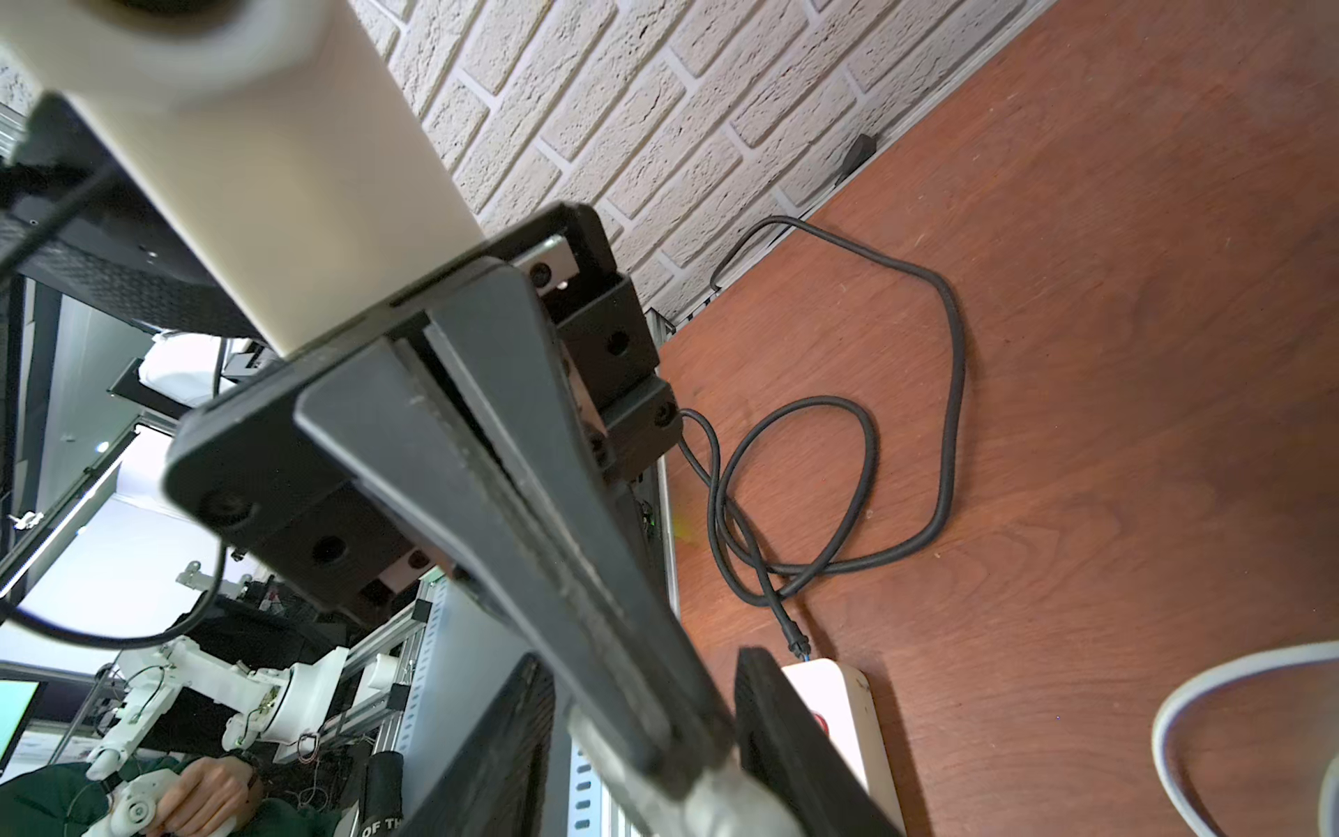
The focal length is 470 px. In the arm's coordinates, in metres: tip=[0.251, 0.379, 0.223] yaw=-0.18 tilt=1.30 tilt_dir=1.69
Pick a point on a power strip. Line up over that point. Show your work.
Power strip: at (830, 684)
Going straight down, the gripper lands at: (1000, 769)
Gap right in the image ≈ -0.056 m
Gap up in the image ≈ 0.035 m
Image right, in the arm's axes = (cos(yaw), sin(yaw)) = (cos(-0.18), sin(-0.18)) = (0.984, -0.179)
Image up, in the arm's axes = (-sin(yaw), cos(yaw)) = (0.179, 0.984)
Move = gap right · image right + gap up · image up = -0.056 · (0.984, -0.179) + 0.035 · (0.179, 0.984) = (-0.049, 0.044) m
Target = tip + move = (0.251, 0.379) + (-0.049, 0.044) = (0.202, 0.423) m
Distance to move = √((-0.049)² + 0.044²) = 0.066 m
Lined up before the move (within 0.02 m)? 0.066 ≥ 0.02, so no
